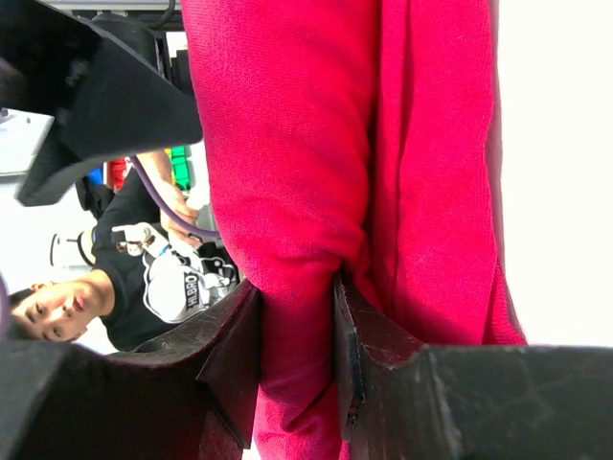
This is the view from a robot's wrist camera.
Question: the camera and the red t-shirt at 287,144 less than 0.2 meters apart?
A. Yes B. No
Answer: A.

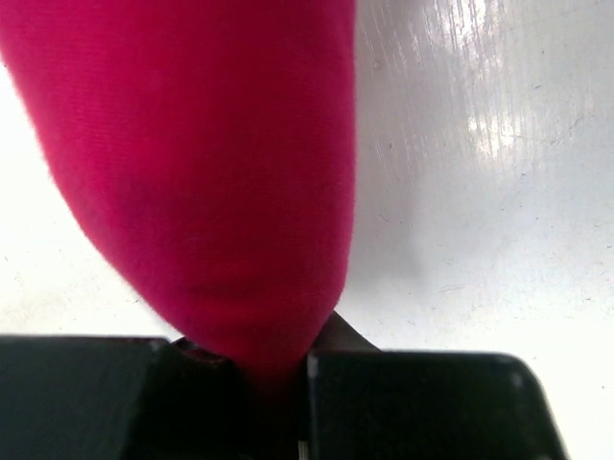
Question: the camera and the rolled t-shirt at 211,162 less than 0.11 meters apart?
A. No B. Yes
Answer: B.

